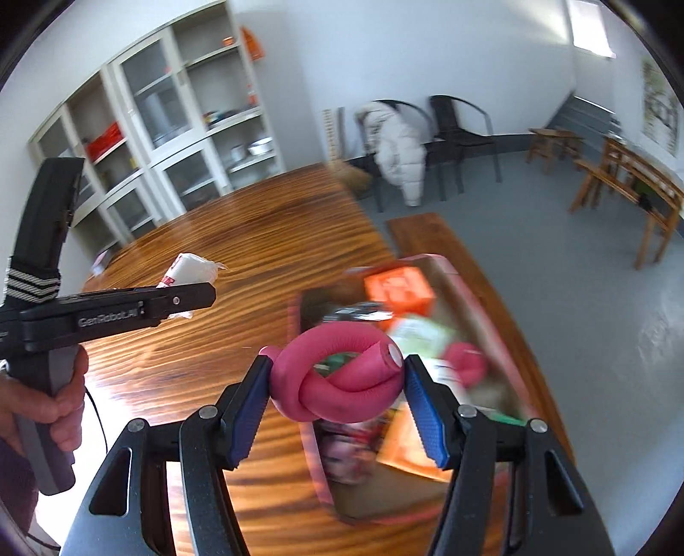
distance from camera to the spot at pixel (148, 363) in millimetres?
343
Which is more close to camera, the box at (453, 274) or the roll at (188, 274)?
roll
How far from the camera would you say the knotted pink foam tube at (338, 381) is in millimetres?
109
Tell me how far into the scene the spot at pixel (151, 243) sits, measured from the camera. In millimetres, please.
664
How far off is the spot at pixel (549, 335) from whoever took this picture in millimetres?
941
